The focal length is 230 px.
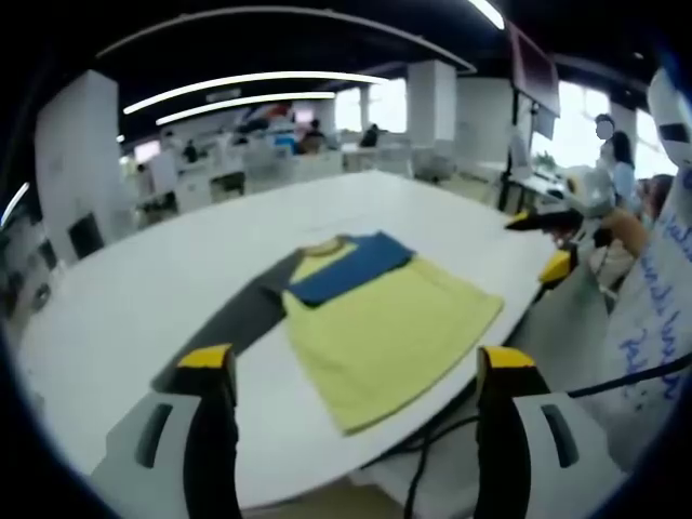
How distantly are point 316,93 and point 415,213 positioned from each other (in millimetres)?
7053

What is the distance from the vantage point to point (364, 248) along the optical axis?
1.895 feet

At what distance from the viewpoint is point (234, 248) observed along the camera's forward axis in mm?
607

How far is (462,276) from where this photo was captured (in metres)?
0.476

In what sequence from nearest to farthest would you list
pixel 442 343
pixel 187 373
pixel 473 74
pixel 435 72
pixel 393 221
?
1. pixel 187 373
2. pixel 442 343
3. pixel 393 221
4. pixel 435 72
5. pixel 473 74

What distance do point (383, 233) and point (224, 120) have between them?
6825 millimetres

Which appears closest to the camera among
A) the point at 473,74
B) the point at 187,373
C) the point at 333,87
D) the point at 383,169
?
the point at 187,373

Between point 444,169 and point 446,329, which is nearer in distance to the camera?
point 446,329

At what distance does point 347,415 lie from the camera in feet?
0.760

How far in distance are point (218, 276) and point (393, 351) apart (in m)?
0.432

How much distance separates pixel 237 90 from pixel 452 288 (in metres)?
6.805

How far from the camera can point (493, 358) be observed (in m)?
0.087

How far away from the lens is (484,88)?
11.214ft

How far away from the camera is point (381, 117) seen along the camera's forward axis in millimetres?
5485

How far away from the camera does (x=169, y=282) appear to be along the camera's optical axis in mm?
456

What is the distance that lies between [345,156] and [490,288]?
2668mm

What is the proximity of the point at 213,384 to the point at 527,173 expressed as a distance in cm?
131.9

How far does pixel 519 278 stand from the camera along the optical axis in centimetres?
45.0

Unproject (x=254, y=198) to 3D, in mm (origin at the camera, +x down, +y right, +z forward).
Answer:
(-263, -479, 1015)

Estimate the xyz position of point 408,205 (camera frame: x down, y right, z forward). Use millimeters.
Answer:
(-182, 210, 863)

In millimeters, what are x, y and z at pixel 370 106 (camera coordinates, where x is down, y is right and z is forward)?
(-4186, 463, 5614)

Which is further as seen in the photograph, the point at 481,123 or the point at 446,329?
the point at 481,123

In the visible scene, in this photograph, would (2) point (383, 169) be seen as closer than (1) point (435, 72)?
Yes
